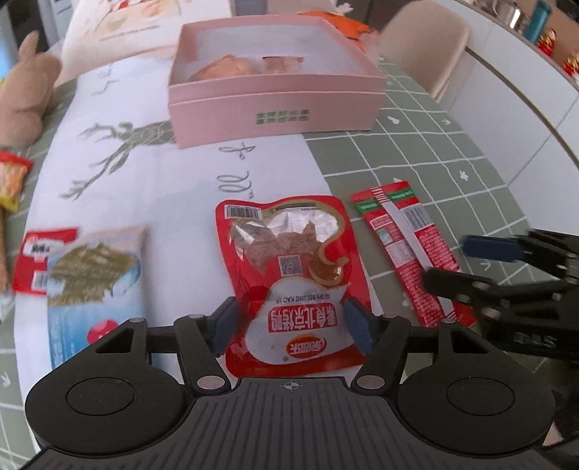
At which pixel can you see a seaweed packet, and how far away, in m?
(94, 275), 0.145 m

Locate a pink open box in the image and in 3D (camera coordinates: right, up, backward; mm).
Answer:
(275,105), at (-13, 115, -212)

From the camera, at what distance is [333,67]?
304mm

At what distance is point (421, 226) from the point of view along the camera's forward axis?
0.667 ft

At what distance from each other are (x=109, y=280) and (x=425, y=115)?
0.390m

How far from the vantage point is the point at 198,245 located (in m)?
0.184

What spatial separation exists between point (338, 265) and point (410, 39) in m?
1.181

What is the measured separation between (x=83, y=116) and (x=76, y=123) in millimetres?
14

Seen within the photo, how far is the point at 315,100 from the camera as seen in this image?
217 millimetres

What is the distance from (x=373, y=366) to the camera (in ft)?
0.221

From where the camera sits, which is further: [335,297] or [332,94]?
[332,94]

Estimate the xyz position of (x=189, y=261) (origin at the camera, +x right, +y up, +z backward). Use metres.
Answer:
(-0.069, -0.015, -0.178)

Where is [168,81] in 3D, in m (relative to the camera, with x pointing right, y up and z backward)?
(-0.097, 0.126, -0.173)

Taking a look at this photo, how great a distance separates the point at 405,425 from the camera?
4.4cm

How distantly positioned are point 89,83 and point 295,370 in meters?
0.473

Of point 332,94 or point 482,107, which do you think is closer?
point 332,94

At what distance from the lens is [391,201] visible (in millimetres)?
213

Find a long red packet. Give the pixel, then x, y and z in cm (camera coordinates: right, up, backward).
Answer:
(413, 253), at (9.3, -1.1, -19.1)

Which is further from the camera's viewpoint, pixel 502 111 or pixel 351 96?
pixel 502 111

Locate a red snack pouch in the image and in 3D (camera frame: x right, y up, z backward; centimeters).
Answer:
(290, 275), at (0.0, -1.9, -14.4)

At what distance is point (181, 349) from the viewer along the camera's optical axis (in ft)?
0.243
